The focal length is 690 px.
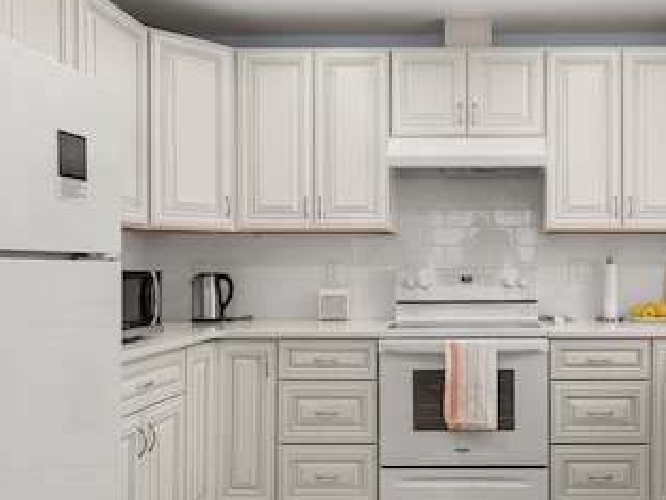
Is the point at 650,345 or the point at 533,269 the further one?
the point at 533,269

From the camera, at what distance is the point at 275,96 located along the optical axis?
3726 mm

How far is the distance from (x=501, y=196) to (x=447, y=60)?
786 millimetres

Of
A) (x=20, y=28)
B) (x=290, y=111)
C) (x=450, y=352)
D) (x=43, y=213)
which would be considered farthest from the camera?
(x=290, y=111)

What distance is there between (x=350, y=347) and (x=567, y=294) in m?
1.27

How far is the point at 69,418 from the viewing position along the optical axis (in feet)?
6.34

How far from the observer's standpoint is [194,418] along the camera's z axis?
10.5ft

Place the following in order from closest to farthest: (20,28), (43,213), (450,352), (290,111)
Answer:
(43,213) → (20,28) → (450,352) → (290,111)

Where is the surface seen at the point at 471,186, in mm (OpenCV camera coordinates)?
(772, -354, 3778)

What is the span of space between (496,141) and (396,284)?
0.94m

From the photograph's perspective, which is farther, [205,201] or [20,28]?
[205,201]

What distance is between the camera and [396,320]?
12.2 feet

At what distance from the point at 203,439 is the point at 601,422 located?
1.83 m

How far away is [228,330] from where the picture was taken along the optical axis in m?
3.44

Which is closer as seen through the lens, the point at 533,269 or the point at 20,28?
the point at 20,28

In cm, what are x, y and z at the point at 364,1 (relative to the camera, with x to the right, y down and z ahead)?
(17, -120, 340)

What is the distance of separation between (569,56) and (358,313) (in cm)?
179

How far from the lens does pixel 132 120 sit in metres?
3.36

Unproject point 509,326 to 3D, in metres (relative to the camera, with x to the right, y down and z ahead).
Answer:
(0.89, 0.38, 3.37)

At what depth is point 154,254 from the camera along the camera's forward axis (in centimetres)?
410

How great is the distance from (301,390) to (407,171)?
4.26 ft

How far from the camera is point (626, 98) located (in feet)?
11.0

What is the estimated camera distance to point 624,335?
3026mm
